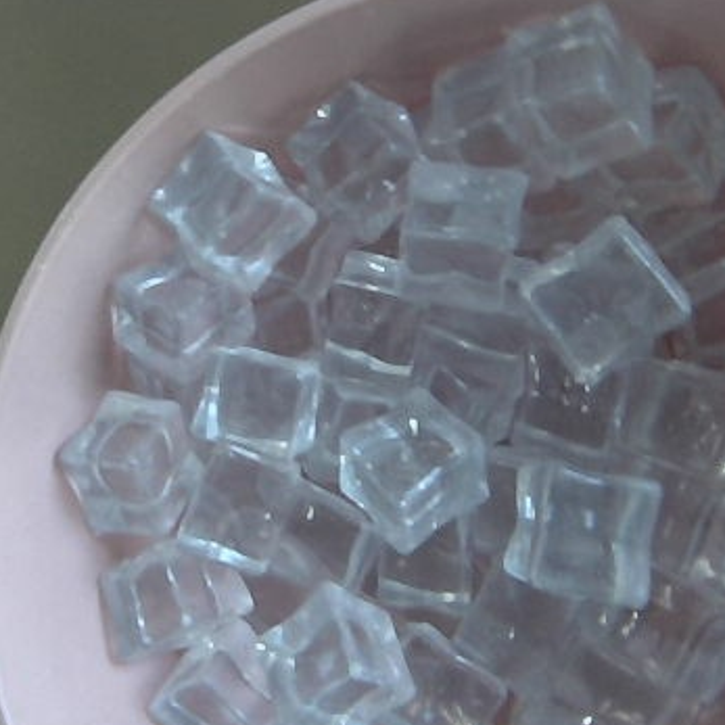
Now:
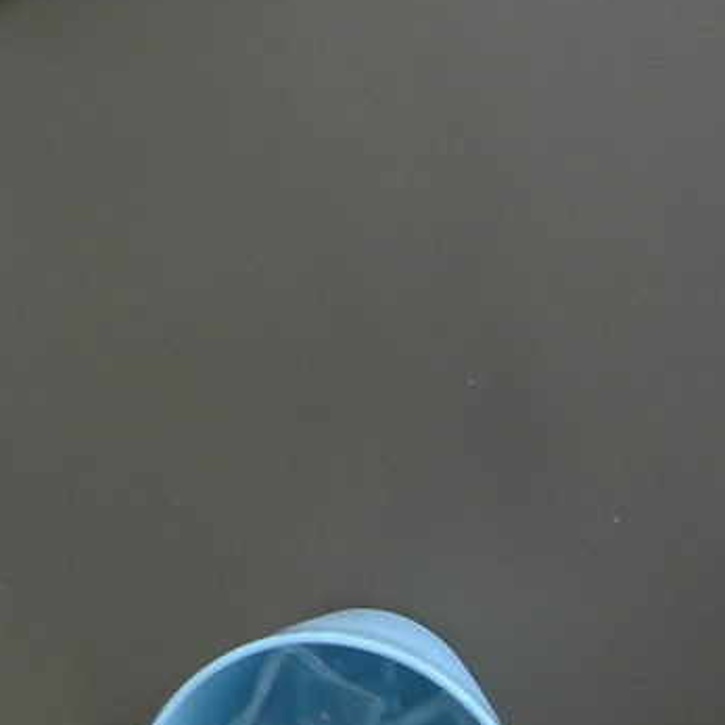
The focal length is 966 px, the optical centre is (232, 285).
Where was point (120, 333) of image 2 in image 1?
out of view
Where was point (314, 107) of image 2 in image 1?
out of view
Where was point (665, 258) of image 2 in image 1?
out of view
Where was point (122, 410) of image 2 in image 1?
out of view
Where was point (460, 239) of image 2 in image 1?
out of view
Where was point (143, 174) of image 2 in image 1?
out of view
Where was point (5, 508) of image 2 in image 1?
out of view
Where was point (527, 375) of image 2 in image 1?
out of view
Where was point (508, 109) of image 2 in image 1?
out of view
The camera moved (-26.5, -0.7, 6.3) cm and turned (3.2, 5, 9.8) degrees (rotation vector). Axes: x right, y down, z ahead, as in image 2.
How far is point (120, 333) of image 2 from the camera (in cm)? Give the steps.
In image 1: out of view, so can't triangulate
Depth by eye ≈ 27.8 cm
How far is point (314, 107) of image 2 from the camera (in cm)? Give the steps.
In image 1: out of view, so can't triangulate
Depth by eye ≈ 27.5 cm
